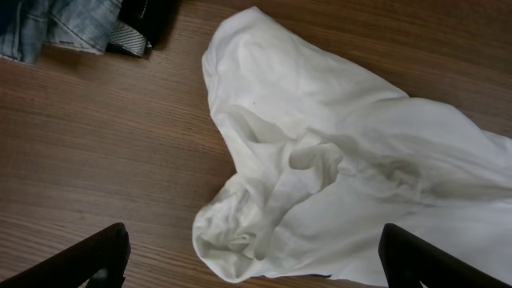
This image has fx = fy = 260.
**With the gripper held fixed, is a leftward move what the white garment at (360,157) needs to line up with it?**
yes

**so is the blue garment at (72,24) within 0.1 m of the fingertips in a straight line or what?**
no

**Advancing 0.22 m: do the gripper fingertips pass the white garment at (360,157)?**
yes

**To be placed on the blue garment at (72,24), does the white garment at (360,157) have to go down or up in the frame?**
up

